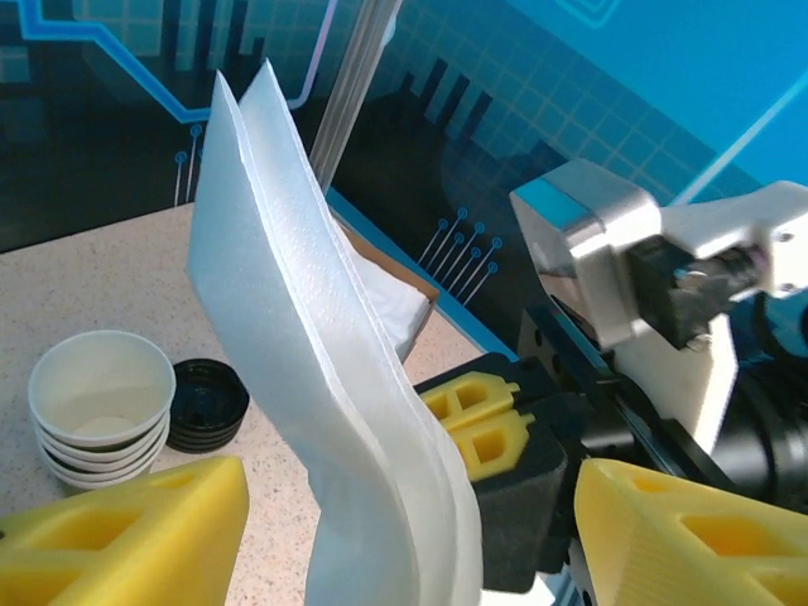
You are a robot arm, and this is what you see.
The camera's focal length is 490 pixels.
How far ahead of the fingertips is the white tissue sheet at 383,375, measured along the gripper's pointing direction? The white tissue sheet at 383,375 is 1.8 cm ahead.
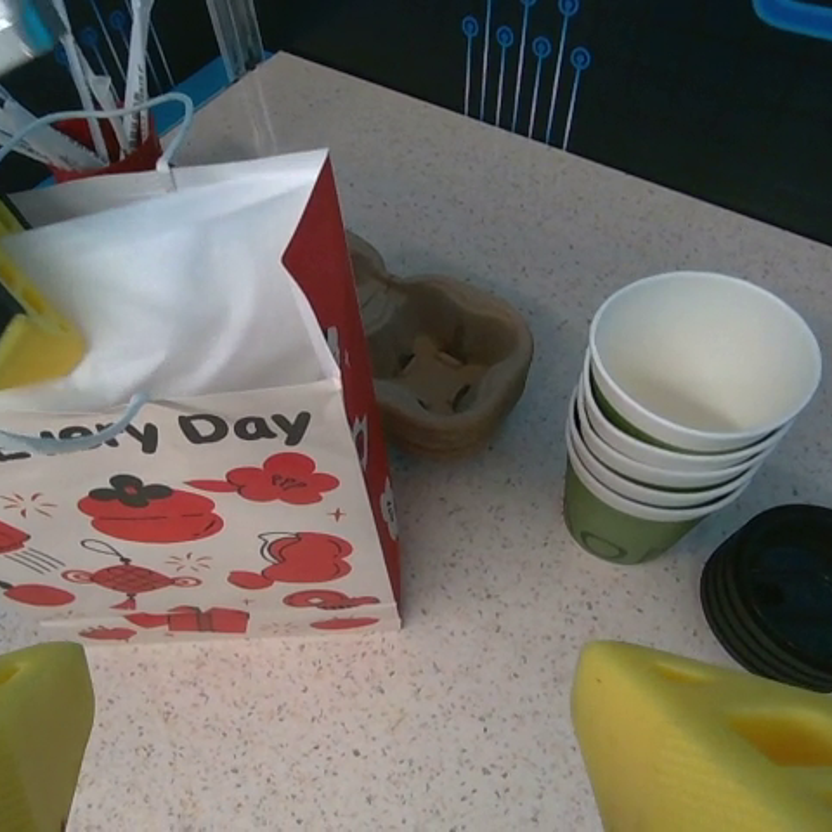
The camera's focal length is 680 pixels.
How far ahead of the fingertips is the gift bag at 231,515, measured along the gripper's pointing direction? The gift bag at 231,515 is 15.8 cm ahead.
